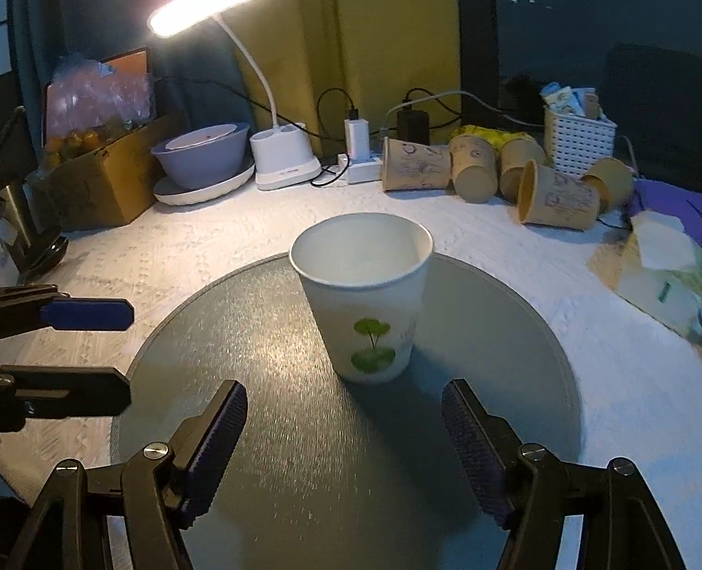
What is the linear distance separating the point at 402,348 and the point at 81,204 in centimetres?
56.1

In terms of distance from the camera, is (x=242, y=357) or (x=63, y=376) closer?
(x=63, y=376)

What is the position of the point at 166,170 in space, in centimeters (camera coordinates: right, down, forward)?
(-29.6, -18.7, 46.3)

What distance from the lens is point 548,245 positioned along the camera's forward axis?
0.30m

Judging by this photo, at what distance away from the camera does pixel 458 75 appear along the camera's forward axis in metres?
0.43

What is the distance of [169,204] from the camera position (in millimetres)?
481

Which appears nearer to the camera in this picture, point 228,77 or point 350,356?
point 350,356

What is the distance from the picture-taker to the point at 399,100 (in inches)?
18.38

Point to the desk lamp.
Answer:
(210, 1)

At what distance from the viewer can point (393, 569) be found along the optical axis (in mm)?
112

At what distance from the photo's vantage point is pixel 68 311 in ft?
0.44

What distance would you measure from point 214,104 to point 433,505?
0.63 metres

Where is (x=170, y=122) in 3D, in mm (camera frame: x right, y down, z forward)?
(-331, -304, 505)

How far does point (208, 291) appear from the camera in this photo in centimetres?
29.1

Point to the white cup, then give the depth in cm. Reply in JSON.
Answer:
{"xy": [362, 297], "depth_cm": 15.0}

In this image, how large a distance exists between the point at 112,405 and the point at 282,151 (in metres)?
0.48

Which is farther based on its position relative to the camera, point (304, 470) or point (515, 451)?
point (304, 470)

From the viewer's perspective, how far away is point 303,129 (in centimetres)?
48.7

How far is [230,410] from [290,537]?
9.2 cm
